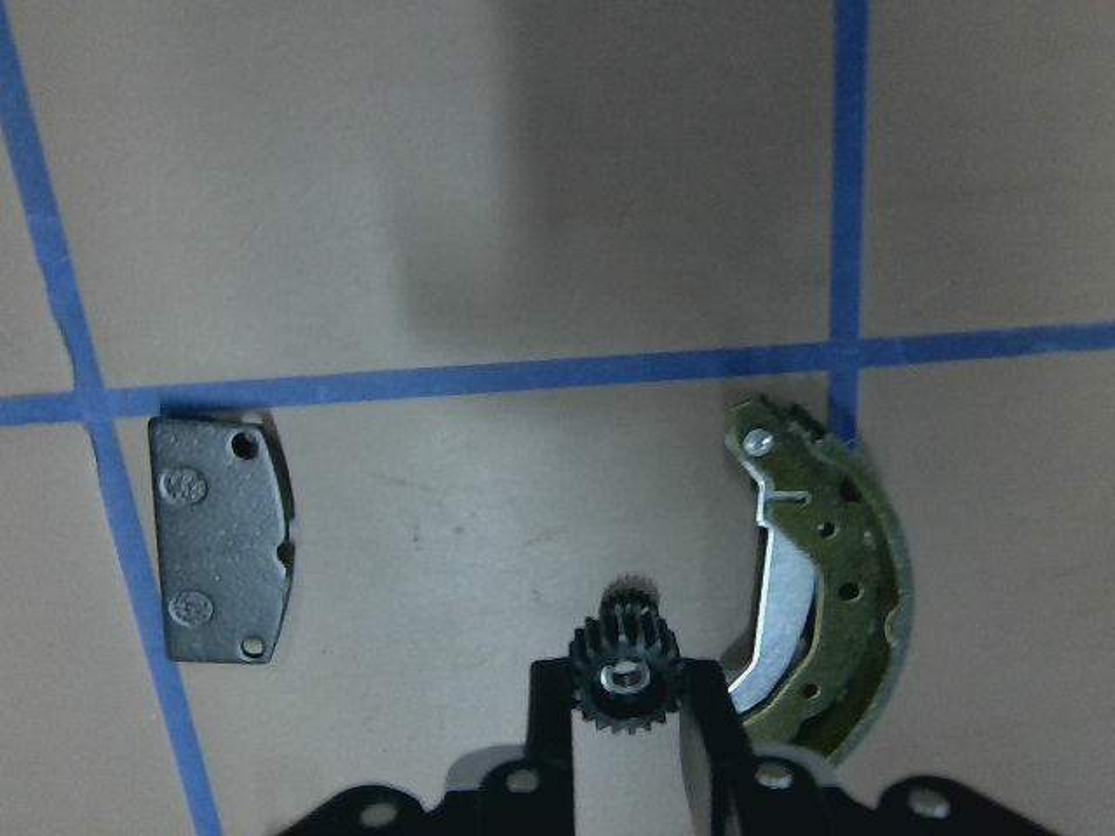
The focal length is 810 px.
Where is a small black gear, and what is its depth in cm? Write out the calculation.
Location: (624, 653)
Edge pixels: (573, 664), (678, 651)
Span in pixels = sqrt((678 - 573)**2 + (664 - 651)**2) = 106 px
Actual span ~ 2.0 cm
Depth = focal length * actual span / span in pixels = 810 * 2.0 / 106 = 15.3 cm
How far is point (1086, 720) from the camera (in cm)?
32.3
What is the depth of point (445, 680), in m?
0.297
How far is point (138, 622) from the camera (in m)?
0.281
